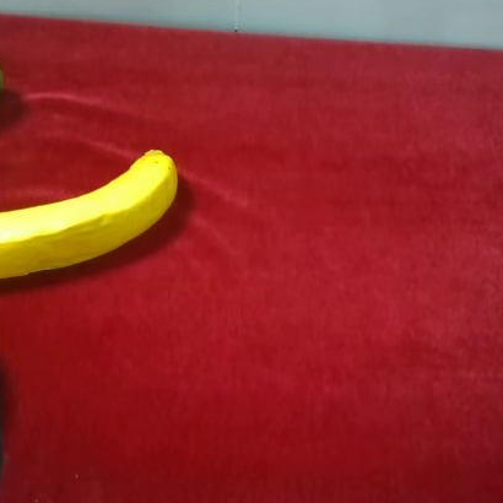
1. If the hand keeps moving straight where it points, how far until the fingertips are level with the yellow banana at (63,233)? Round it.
The yellow banana at (63,233): 0.31 meters.
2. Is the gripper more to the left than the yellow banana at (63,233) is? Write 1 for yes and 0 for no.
0
